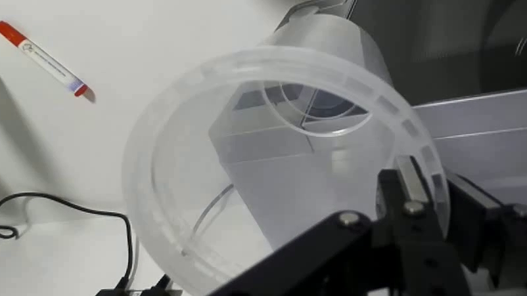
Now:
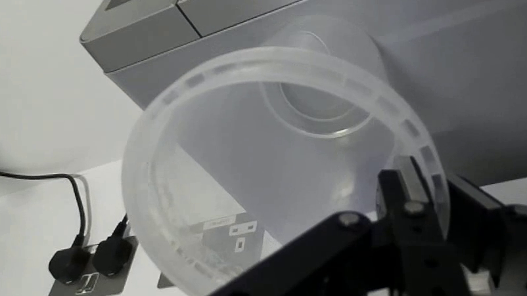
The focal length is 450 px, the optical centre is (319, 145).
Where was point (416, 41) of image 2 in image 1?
[502, 191]
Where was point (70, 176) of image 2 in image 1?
[126, 217]
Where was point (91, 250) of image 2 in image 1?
[133, 295]
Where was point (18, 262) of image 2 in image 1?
[60, 291]
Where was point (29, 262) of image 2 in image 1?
[70, 292]
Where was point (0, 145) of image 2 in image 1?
[72, 177]
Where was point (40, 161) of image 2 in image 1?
[102, 198]
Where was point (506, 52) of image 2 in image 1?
out of view
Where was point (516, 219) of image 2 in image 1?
on the gripper
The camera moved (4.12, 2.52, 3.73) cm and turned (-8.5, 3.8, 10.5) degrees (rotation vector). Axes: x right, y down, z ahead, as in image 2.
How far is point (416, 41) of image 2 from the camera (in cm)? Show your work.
Same point in image 1: (502, 191)
Lens distortion: small
With the camera's turn undone = (502, 191) rotated by (8.5, -3.8, -10.5) degrees = (468, 93)
Parallax in x = 468 - 416 = 52 px
Pixels from centre = 468 - 319 = 149 px
Depth = (focal length * move right - pixels from centre * move ahead) / parallax = (450 * 4.12 - 149 * 3.73) / 52 = (1854 - 555.77) / 52 = 1298.23 / 52 = 25.0 cm
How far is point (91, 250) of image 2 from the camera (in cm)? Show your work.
Same point in image 1: (133, 295)
Lens distortion: small
With the camera's turn undone = (133, 295) rotated by (8.5, -3.8, -10.5) degrees = (130, 260)
Parallax in x = 130 - 91 = 39 px
Pixels from centre = 130 - 319 = -189 px
Depth = (focal length * move right - pixels from centre * move ahead) / parallax = (450 * 4.12 - (-189) * 3.73) / 39 = (1854 - (-704.97)) / 39 = 2558.97 / 39 = 65.6 cm
